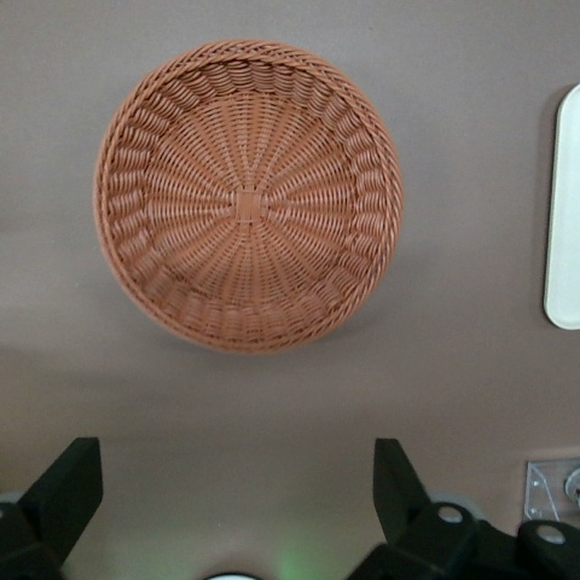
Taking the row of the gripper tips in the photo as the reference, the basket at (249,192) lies above it.
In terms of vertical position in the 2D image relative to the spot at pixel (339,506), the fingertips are further up.
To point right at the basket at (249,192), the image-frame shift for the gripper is up.
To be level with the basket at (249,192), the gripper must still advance 0.338 metres.
